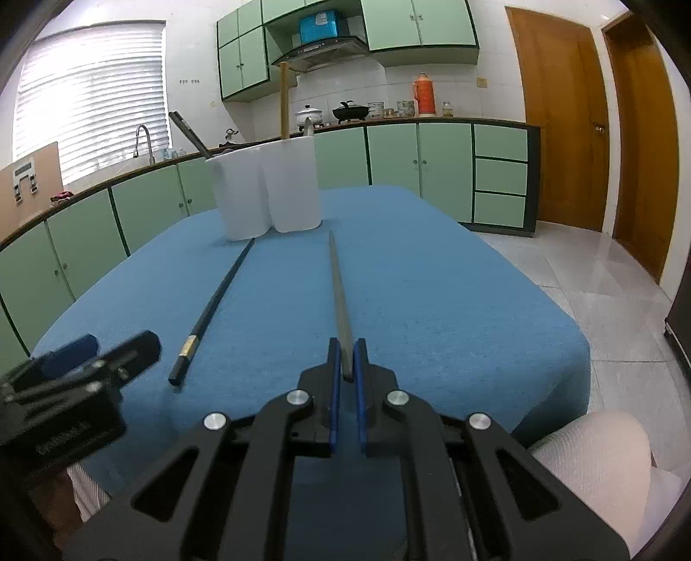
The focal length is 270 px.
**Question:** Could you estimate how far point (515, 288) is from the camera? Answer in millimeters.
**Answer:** roughly 172 millimeters

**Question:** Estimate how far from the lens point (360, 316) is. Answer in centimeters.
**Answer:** roughly 16.5 centimeters

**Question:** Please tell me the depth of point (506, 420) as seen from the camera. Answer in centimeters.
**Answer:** roughly 9.5 centimeters

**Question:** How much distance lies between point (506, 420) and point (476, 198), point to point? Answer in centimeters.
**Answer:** roughly 173.5 centimeters

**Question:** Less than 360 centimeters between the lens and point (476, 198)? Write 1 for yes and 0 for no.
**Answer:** 1

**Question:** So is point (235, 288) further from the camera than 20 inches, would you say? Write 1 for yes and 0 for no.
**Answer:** 0

